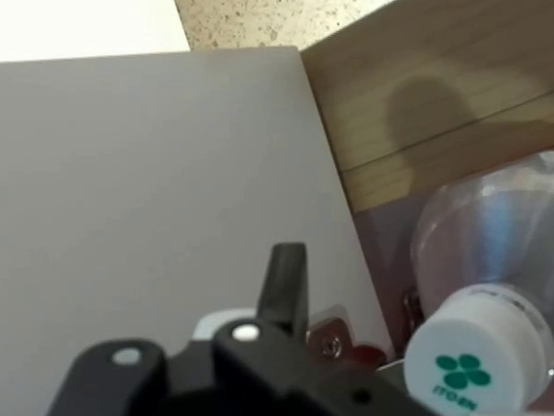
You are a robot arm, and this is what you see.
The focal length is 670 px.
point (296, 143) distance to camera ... 238 mm.
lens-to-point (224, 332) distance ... 116 mm.
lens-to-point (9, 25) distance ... 578 mm.
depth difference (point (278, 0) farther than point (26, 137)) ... 407 mm.
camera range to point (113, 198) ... 190 mm.
